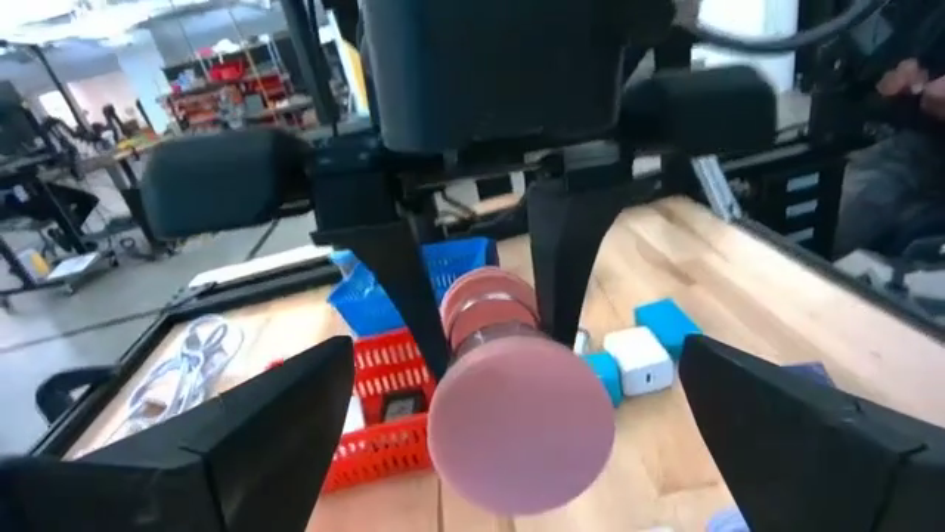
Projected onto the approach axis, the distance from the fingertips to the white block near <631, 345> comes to 8.7 in.
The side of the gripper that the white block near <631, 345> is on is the right.
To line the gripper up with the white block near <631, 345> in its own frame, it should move 4.1 in to the right and 4.7 in down.
